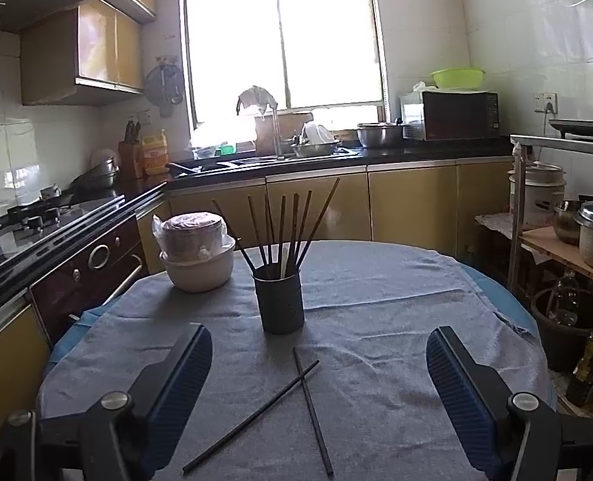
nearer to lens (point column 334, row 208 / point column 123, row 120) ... point column 334, row 208
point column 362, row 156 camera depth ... 4.8 feet
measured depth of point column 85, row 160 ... 5.6 feet
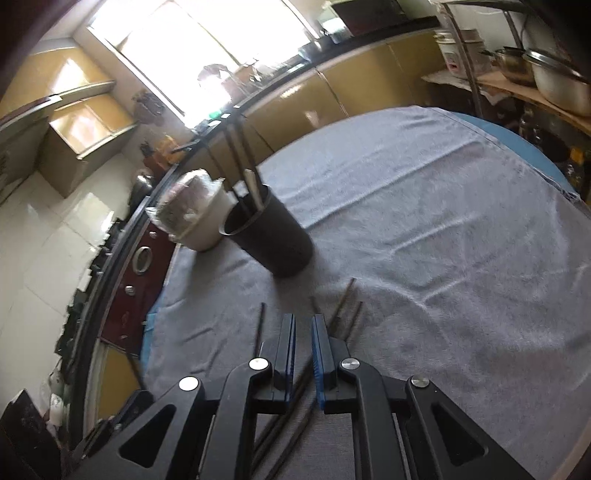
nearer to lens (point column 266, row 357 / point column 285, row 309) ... point column 266, row 357
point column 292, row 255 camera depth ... 0.9 feet
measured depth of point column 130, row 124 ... 3.5 feet
